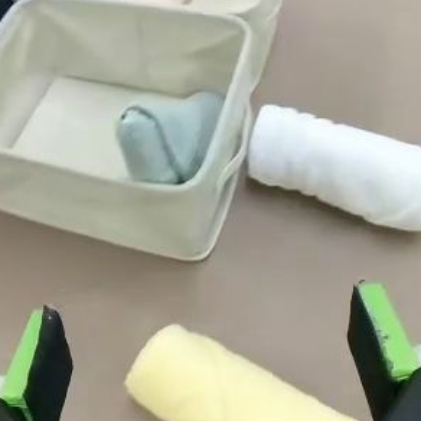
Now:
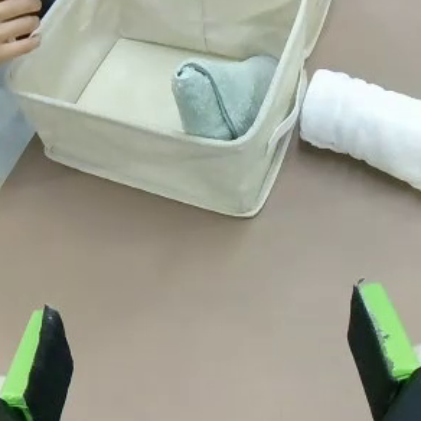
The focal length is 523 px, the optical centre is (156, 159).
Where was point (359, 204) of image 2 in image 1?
[313, 241]
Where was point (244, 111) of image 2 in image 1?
[191, 153]
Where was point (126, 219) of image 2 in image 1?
[71, 268]
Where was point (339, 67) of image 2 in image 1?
[286, 101]
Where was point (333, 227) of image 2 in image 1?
[287, 266]
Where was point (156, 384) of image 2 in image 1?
out of view
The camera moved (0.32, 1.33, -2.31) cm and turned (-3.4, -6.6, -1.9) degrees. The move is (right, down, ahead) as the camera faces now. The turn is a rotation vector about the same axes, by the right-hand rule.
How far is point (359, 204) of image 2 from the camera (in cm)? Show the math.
In image 1: (313, 241)
Lens distortion: too large to triangulate
Estimated depth ≈ 53.1 cm
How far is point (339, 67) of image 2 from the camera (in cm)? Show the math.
In image 1: (286, 101)
Lens distortion: too large to triangulate
Estimated depth ≈ 62.9 cm
